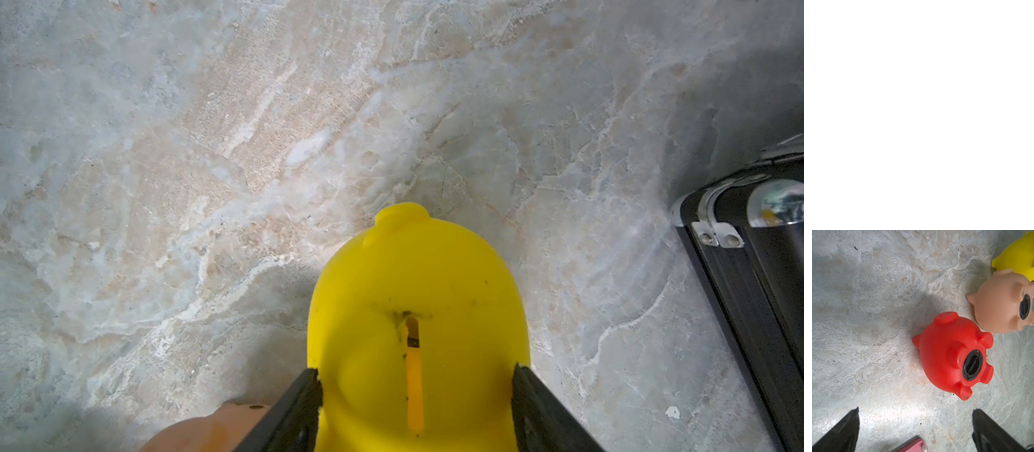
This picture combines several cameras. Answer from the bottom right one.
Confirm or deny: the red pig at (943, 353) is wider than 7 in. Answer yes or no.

No.

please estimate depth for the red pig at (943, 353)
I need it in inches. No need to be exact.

Approximately 6 in.

